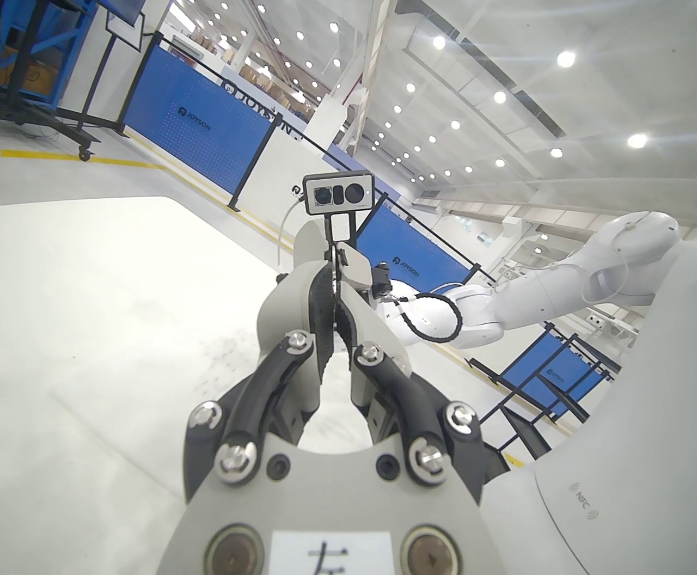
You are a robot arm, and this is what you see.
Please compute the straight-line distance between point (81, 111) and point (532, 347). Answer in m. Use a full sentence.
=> A straight line from point (81, 111) to point (532, 347) would be 5.72 metres long.
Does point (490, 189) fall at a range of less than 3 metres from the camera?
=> No.
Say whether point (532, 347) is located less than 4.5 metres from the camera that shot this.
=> Yes.
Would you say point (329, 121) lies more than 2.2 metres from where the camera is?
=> Yes.
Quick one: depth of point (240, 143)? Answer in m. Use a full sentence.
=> The camera sees point (240, 143) at a depth of 2.71 metres.
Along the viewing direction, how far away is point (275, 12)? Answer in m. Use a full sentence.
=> Point (275, 12) has a depth from the camera of 4.33 metres.
